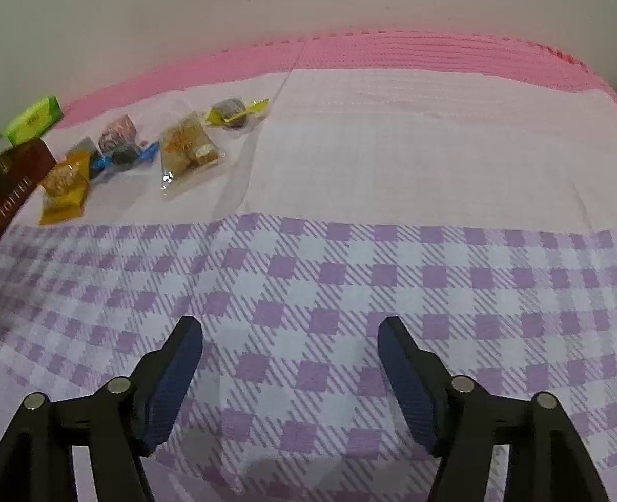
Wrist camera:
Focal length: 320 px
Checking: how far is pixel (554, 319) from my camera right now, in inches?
4.7 in
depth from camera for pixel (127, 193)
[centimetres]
22.7 cm
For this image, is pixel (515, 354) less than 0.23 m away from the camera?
Yes
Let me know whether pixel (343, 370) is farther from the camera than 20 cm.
No
